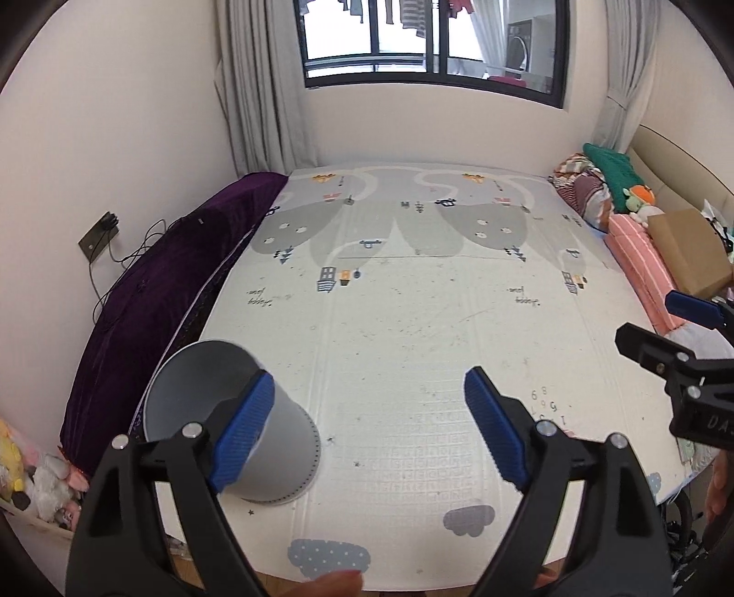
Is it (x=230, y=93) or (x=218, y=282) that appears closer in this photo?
(x=218, y=282)

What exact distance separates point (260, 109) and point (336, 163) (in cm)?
55.9

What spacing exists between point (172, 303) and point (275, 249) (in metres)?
0.424

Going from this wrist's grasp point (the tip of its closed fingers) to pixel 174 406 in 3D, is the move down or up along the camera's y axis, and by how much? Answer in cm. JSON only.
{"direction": "down", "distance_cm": 14.9}

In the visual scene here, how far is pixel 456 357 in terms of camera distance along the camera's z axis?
0.646 metres

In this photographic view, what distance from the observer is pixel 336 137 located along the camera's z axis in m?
1.395

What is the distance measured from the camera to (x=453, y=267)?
0.843m

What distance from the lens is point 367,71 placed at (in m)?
1.208

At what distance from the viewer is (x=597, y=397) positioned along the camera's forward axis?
0.521 m

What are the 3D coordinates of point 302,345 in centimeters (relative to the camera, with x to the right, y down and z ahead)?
(-17.0, 12.2, 69.0)

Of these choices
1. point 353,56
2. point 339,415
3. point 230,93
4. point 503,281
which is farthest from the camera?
point 353,56

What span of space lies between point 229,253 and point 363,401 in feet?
2.426

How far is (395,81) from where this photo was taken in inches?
46.63

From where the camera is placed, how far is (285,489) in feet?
1.258

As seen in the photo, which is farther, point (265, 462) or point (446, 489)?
point (446, 489)

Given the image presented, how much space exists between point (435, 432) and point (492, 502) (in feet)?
0.671

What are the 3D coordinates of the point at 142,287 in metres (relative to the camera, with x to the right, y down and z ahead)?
(-0.693, -0.031, 0.652)

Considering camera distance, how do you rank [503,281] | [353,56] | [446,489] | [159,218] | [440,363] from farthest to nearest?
1. [353,56]
2. [159,218]
3. [503,281]
4. [440,363]
5. [446,489]

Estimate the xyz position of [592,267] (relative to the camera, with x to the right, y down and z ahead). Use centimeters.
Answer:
(85.8, -11.7, 83.1)

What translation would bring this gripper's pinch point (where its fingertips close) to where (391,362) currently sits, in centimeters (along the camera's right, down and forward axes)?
(5.1, 11.9, 51.9)

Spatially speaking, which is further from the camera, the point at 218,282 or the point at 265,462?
the point at 218,282

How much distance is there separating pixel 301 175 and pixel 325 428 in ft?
4.338

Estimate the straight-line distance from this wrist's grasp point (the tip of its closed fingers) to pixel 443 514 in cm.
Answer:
49.4

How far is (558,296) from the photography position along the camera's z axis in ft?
2.445

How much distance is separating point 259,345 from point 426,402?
1.457ft

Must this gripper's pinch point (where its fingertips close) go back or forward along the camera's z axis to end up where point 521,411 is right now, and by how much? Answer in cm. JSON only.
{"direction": "back", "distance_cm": 4.5}

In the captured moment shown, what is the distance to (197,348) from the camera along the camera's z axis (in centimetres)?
37.4
